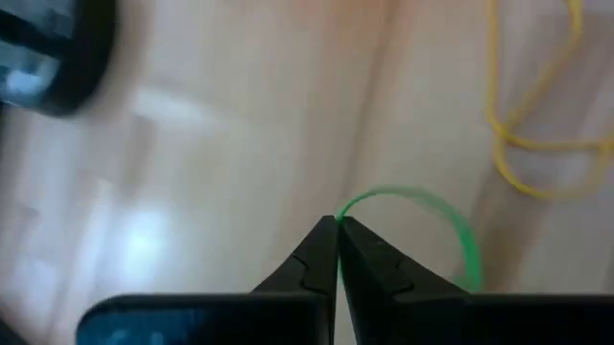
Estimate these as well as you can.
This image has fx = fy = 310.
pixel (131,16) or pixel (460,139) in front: pixel (460,139)
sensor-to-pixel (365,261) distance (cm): 7.3
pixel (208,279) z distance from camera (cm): 18.0
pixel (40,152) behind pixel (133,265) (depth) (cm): 6.2
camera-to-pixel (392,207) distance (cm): 13.8
